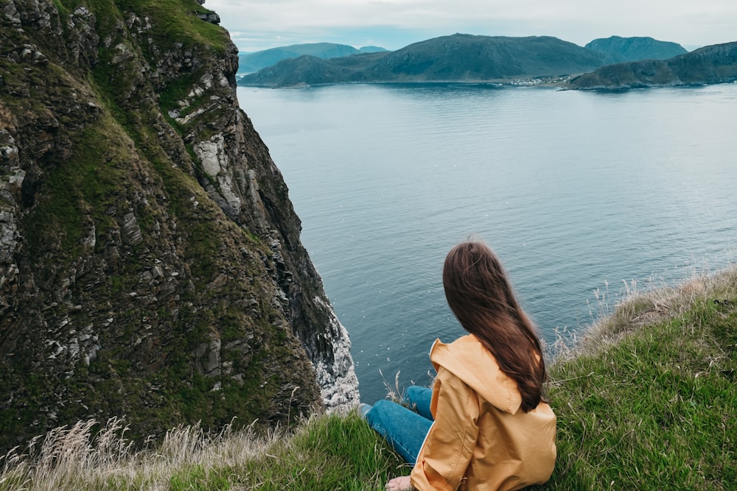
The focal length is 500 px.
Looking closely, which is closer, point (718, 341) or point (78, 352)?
point (718, 341)

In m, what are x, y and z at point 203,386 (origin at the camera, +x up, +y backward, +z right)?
(-5.76, -20.41, -6.77)

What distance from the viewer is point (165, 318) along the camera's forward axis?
20.3m

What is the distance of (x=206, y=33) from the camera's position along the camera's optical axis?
2855 centimetres

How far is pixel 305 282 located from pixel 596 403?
28.6 metres

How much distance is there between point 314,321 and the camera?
3262cm

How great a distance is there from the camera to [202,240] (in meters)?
22.2

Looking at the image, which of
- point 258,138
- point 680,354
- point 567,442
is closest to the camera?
point 567,442

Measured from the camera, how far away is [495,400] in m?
3.98

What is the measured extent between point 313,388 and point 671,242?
44791 mm

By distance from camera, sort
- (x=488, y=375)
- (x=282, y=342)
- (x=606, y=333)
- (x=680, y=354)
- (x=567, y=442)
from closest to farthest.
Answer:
(x=488, y=375) → (x=567, y=442) → (x=680, y=354) → (x=606, y=333) → (x=282, y=342)

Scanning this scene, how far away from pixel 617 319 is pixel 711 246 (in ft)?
158

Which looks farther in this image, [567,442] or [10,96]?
[10,96]

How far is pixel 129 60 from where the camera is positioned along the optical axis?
964 inches

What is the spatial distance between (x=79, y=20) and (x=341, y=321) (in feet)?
87.6

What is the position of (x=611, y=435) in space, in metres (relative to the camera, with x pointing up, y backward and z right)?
(-2.11, -5.53, 2.69)

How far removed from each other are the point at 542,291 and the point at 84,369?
35168 millimetres

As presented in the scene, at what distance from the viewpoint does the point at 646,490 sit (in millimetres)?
4836

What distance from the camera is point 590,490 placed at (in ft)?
15.9

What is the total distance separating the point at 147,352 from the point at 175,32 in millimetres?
17612

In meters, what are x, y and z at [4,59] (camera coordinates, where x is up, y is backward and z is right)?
(7.04, -18.84, -13.74)

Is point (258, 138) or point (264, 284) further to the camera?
point (258, 138)

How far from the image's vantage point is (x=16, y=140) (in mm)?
17812
